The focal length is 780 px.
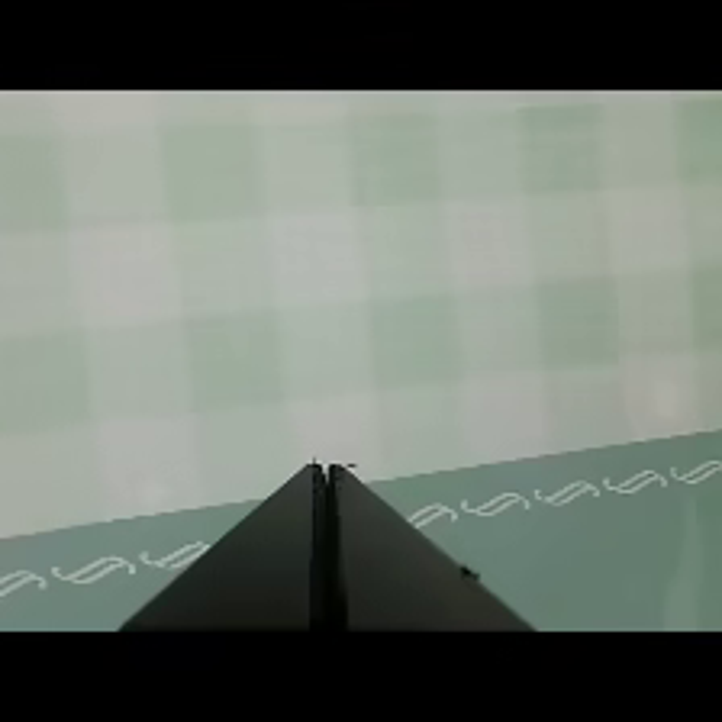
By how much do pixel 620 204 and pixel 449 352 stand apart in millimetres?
109

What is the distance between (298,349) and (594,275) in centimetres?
14.3

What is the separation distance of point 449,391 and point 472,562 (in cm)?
7.8

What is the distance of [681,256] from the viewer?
368 mm

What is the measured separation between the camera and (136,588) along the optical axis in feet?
1.045

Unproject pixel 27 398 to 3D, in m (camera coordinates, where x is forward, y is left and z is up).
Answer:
(0.307, 0.123, -0.010)

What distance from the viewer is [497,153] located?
1.138 ft

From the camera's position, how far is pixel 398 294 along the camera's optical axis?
0.339 metres

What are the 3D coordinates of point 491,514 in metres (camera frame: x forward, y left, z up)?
(0.351, -0.070, -0.064)

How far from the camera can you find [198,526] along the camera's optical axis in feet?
1.062

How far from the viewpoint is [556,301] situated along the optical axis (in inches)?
13.97

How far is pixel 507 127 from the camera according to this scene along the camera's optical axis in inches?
13.68

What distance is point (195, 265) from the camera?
32.0 centimetres

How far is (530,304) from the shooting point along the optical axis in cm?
35.2

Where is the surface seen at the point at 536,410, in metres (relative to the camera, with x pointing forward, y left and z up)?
(0.354, -0.091, -0.017)

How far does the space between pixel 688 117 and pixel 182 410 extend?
272mm

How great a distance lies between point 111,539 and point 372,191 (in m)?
0.183

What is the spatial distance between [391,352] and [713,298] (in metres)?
0.163
